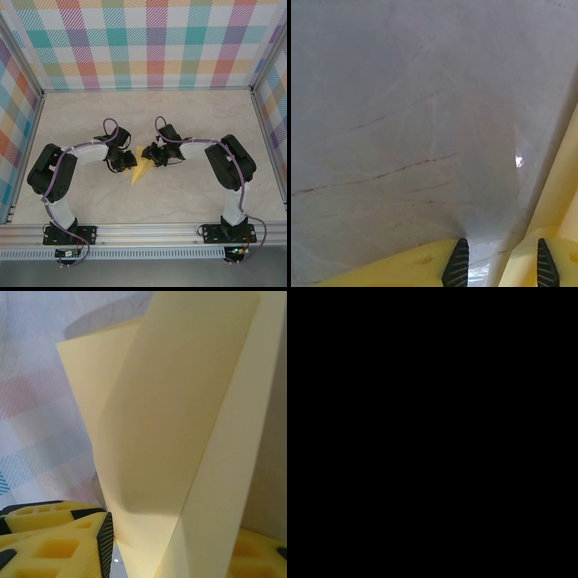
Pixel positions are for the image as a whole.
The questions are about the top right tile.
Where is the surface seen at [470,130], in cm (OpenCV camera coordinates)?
(0.7, -0.3, 8.0)

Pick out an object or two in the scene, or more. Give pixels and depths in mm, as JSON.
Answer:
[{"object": "table", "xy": [335, 71], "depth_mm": 67}]

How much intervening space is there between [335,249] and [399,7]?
50 mm

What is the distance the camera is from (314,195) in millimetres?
77

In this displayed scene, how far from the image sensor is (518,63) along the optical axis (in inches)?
2.96

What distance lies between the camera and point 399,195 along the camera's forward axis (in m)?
0.082

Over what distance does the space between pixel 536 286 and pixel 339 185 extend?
6.3cm

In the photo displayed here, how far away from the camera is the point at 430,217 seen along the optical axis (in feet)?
0.287

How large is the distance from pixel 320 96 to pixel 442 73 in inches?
0.85

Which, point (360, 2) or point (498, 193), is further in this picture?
point (498, 193)

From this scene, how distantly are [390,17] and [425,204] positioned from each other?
40 mm

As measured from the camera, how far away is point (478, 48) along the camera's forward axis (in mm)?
72

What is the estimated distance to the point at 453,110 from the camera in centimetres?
7.6

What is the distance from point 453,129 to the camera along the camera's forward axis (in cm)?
7.8

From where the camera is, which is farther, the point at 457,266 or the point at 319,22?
the point at 457,266

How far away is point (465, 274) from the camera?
96 millimetres

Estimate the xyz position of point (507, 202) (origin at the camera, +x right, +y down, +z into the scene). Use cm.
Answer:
(1.8, 1.4, 9.2)
